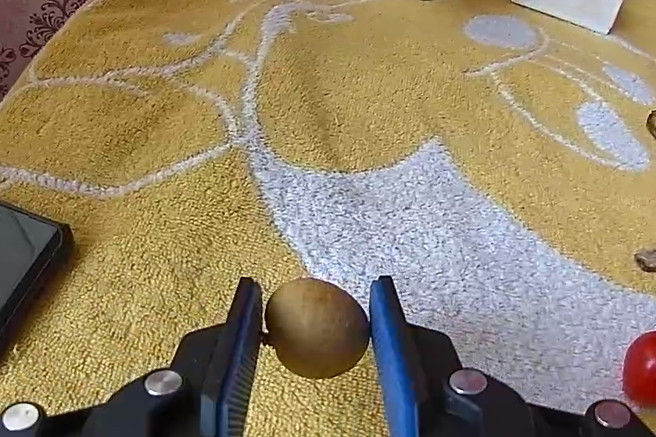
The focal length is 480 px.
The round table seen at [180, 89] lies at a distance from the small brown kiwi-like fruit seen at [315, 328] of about 18 centimetres.
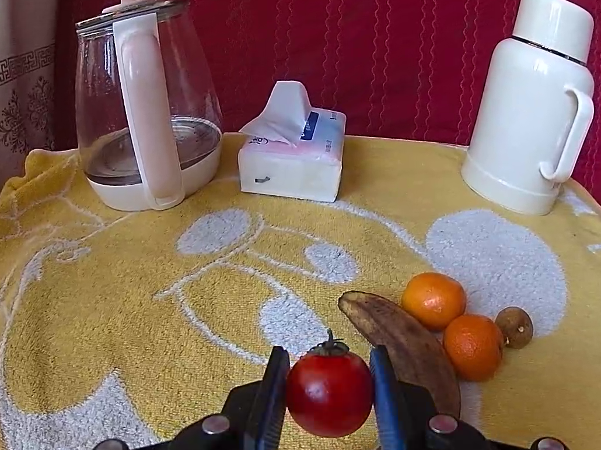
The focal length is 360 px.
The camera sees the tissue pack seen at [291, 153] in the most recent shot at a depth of 30 centimetres.
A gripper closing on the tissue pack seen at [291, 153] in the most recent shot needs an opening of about 9 centimetres.
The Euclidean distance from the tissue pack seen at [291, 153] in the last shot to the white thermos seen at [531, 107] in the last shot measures 24 centimetres.
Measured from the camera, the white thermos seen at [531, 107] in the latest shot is 29 centimetres away.
